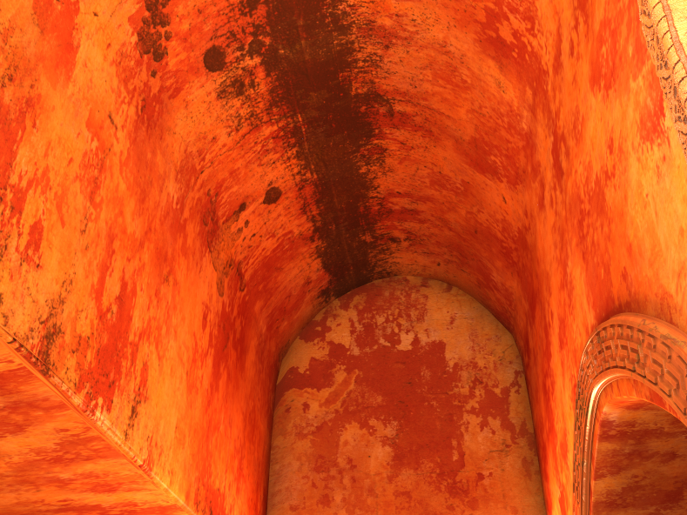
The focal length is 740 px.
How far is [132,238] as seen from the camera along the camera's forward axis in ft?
12.1

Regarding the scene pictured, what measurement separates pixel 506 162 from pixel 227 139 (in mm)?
1716

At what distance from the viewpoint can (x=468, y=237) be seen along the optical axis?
5814mm

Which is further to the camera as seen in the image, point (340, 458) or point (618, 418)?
point (340, 458)

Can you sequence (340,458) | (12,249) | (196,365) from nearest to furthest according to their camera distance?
(12,249) < (196,365) < (340,458)

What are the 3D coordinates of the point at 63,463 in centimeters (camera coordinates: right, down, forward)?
(-117, 90, 347)

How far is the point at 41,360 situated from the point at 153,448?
3.41 feet

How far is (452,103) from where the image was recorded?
15.8 ft

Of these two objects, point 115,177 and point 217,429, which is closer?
point 115,177

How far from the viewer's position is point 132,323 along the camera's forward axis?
141 inches

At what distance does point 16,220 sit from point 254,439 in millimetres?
3105

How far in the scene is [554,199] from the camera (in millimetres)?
3891

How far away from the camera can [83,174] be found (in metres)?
3.27

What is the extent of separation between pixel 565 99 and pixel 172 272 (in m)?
2.21

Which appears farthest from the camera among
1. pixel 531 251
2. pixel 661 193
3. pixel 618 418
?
pixel 531 251

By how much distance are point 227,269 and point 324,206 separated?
1.00m

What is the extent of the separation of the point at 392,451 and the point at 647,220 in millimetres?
3916

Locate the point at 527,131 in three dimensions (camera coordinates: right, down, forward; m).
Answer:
(1.06, -0.75, 4.30)

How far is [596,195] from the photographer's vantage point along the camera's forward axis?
9.44ft

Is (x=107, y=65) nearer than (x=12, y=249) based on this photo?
No

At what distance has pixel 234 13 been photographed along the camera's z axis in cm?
429

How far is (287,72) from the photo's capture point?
4.75m

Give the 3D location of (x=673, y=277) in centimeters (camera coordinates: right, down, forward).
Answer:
(94, 5, 199)
